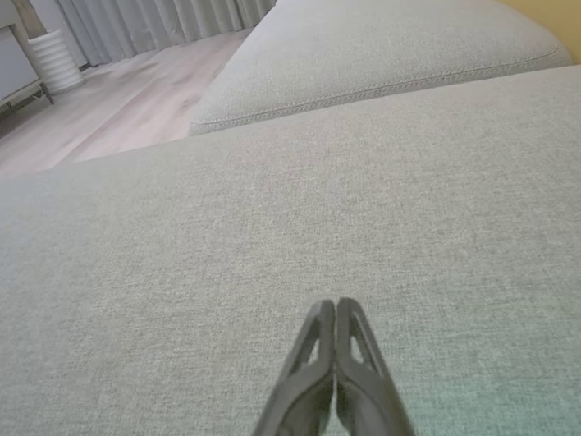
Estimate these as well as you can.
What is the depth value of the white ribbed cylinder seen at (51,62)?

3.056 m.

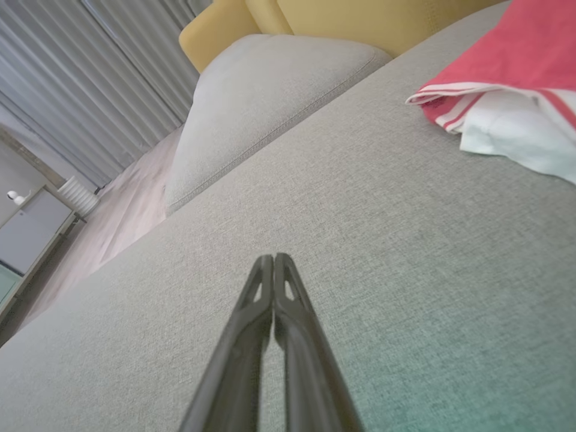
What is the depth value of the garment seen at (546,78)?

0.150 m.

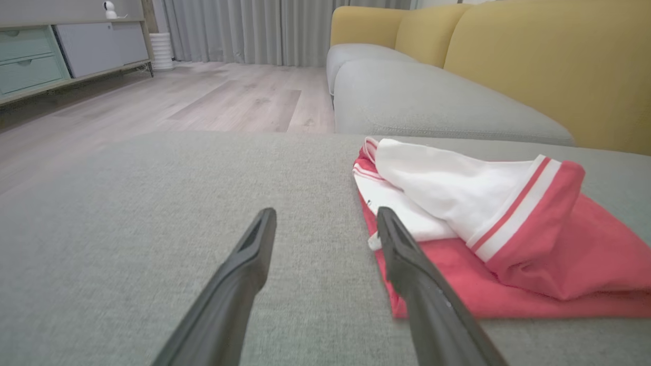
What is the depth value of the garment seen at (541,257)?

0.160 m.

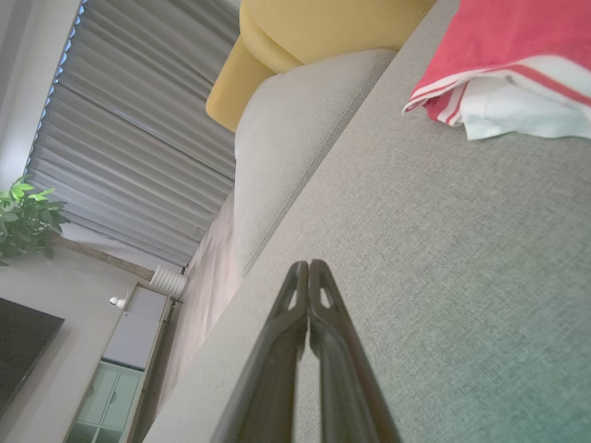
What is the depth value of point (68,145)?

3.368 m.

